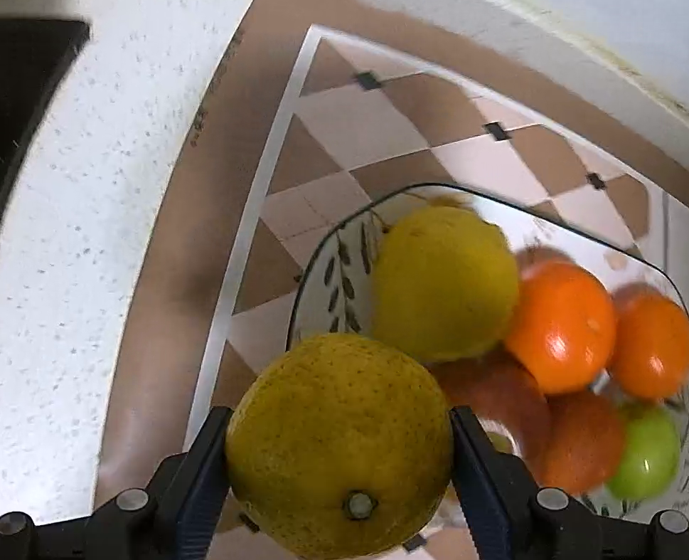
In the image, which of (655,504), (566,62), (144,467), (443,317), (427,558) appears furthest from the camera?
(655,504)

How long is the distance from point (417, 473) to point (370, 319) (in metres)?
0.124

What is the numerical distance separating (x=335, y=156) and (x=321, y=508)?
0.180 m

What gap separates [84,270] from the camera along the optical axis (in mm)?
190

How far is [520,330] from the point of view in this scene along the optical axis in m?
0.185

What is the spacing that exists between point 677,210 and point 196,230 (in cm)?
35.7

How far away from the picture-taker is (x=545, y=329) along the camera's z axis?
18.0 centimetres

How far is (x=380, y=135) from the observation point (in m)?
0.227

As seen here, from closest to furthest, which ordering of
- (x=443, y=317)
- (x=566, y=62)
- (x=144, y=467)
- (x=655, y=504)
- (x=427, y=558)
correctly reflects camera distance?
(x=443, y=317) → (x=144, y=467) → (x=427, y=558) → (x=566, y=62) → (x=655, y=504)

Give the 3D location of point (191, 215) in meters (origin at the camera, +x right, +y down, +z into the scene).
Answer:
(-0.075, -0.032, 0.203)

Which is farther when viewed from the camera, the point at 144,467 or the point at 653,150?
the point at 653,150

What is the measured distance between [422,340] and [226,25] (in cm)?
20.3

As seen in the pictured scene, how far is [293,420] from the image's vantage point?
0.288 ft

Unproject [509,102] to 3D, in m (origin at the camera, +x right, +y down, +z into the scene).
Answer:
(0.105, -0.113, 0.248)

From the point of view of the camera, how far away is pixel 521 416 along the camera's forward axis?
0.530 feet

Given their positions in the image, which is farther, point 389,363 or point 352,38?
point 352,38

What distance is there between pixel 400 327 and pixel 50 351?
17.2 centimetres

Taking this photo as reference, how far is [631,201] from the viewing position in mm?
266

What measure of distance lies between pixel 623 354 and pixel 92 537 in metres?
0.249

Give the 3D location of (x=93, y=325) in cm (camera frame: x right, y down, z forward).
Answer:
(-12.4, 2.1, 18.9)

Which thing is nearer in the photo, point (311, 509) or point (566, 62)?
point (311, 509)

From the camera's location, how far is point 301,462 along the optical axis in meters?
0.083

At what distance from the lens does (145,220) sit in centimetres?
19.9
